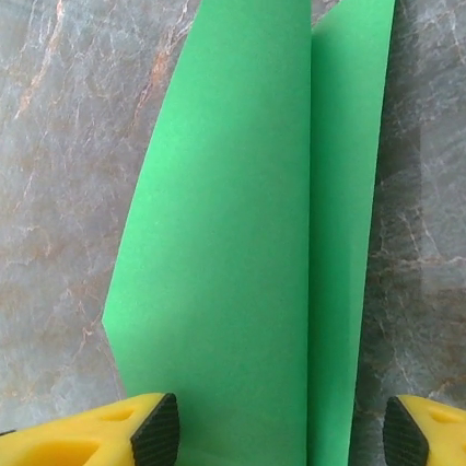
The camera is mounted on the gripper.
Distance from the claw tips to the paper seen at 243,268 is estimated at 34 mm.
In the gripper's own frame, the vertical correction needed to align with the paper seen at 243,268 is 26 mm up.
